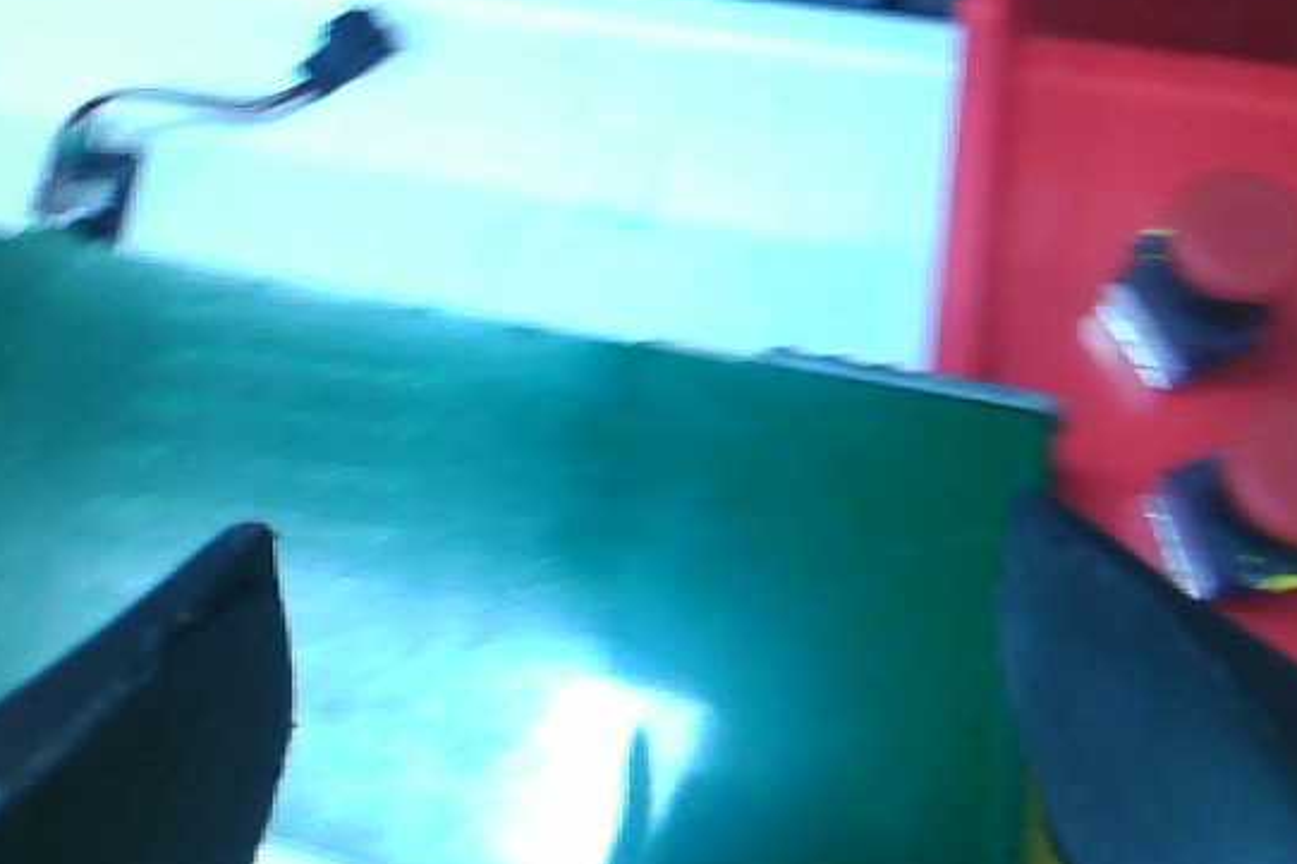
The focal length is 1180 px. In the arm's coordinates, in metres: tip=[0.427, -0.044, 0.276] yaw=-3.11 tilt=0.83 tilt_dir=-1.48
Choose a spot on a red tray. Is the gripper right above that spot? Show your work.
Red tray: at (1123, 77)
Going straight down, the gripper lands at: (717, 770)
Offset right in the picture: about 0.156 m
Offset up in the picture: about 0.231 m
Picture right, in the arm's axes = (cos(yaw), sin(yaw)) = (cos(-3.11), sin(-3.11)) = (-1.000, -0.032)
Picture up, in the arm's axes = (-sin(yaw), cos(yaw)) = (0.032, -1.000)
Move = offset right * picture right + offset up * picture up = 0.156 * (-1.000, -0.032) + 0.231 * (0.032, -1.000) = (-0.149, -0.236) m
New position = tip + move = (0.427, -0.044) + (-0.149, -0.236) = (0.278, -0.280) m
Distance to move = sqrt((-0.149)^2 + (-0.236)^2) = 0.279 m
Lined up (within 0.02 m)? 0.279 >= 0.02, so no
